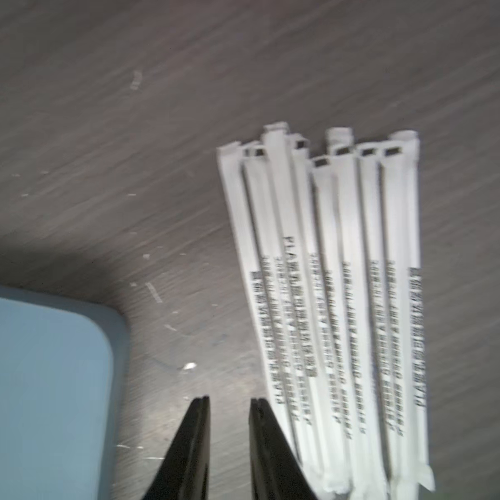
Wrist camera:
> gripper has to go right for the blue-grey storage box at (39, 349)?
No.
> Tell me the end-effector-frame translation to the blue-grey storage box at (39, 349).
5.8 inches to the left; 2.6 inches down; 3.6 inches forward.
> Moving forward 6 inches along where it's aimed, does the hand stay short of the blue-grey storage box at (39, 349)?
No.
